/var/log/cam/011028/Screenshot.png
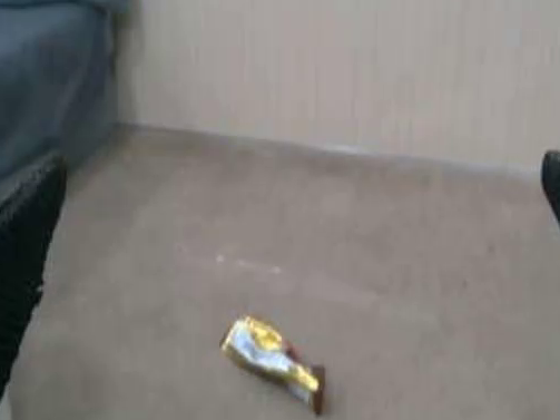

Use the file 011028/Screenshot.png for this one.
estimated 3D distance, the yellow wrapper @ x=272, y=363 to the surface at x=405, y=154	0.702 m
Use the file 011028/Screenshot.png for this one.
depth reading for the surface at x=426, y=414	0.784 m
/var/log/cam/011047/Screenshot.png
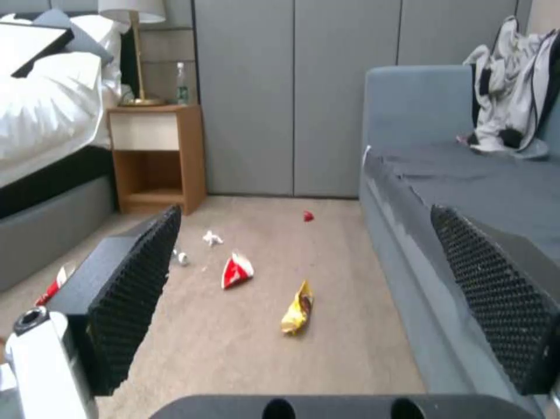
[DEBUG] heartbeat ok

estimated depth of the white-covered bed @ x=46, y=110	1.057 m
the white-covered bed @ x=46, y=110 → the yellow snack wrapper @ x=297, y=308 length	1.077 m
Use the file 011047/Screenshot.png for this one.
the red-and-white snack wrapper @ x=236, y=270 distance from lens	0.991 m
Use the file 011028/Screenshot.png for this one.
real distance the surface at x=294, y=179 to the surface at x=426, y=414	0.606 m
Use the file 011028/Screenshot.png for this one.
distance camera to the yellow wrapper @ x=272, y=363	0.816 m
